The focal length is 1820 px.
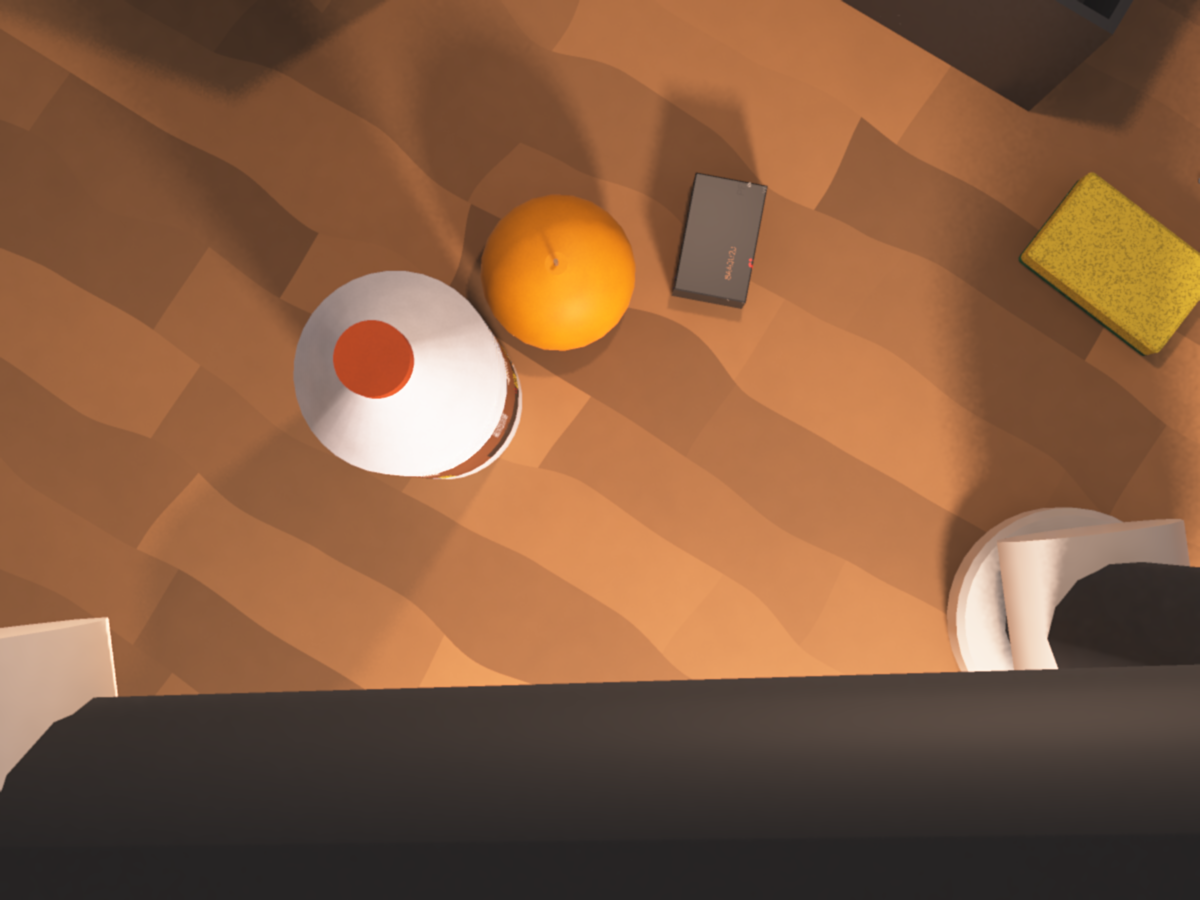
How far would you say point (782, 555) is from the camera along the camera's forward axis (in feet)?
3.324

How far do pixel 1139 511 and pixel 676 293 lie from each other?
286mm

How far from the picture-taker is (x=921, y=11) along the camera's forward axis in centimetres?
96.4

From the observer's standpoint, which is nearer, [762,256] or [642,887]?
[642,887]

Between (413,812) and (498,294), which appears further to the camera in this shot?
(498,294)

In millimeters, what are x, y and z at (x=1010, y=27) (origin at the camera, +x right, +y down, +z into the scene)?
(207, -213, 914)

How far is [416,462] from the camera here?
30.54 inches

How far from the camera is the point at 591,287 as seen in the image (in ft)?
3.100

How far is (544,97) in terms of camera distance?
1.020m

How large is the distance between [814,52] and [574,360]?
220 mm

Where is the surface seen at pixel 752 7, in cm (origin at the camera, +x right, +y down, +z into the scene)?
(8.6, -24.9, 102.1)

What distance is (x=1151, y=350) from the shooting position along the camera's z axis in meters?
0.990

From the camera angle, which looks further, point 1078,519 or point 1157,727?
point 1078,519

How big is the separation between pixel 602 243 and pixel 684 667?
0.242 meters

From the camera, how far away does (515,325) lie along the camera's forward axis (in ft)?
3.152

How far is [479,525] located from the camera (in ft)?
3.328

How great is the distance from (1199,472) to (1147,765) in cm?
69.4
